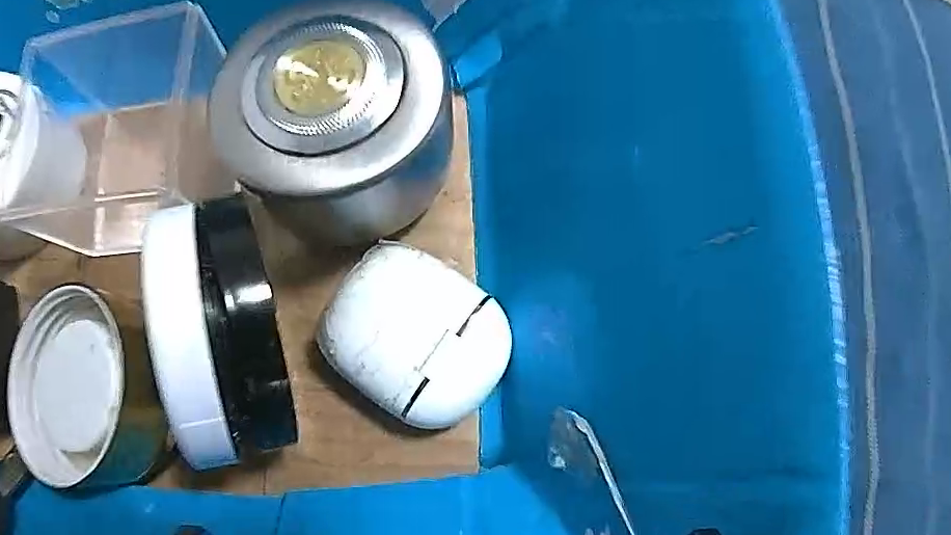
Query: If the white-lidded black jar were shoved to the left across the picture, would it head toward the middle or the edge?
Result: the edge
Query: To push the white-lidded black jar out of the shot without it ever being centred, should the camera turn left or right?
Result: right
